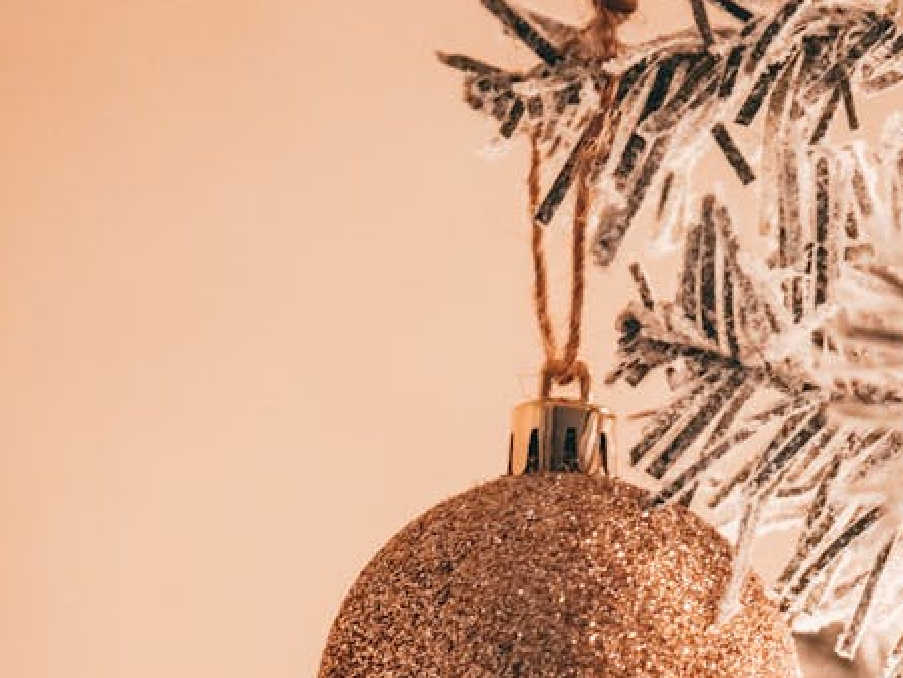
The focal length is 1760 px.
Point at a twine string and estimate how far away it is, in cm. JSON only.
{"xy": [592, 47], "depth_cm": 19.6}
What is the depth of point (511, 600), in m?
0.203
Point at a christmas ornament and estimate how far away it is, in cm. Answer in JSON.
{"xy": [558, 666], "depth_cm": 20.1}
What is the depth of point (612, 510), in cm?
21.1
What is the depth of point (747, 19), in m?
0.193
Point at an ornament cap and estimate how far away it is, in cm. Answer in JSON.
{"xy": [562, 437], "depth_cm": 23.2}
